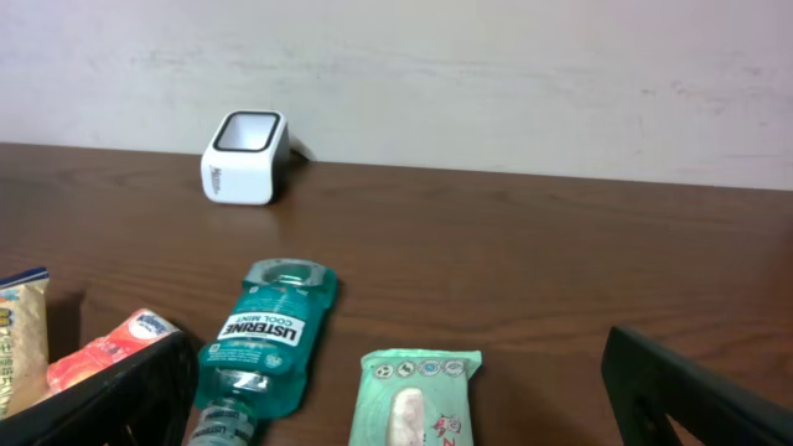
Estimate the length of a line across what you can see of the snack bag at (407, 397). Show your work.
Real size: about 6.4 cm
Edge pixels: (358, 397), (466, 397)
Size in the image = 466 - 358 = 108 px
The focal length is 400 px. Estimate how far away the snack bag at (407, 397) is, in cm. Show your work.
Depth = focal length * real size / size in the image = 400 * 6.4 / 108 = 23.7 cm
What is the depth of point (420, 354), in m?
0.265
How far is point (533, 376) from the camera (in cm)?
28.9
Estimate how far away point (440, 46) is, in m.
0.524
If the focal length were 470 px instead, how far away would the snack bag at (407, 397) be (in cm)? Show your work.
Depth = focal length * real size / size in the image = 470 * 6.4 / 108 = 27.9 cm
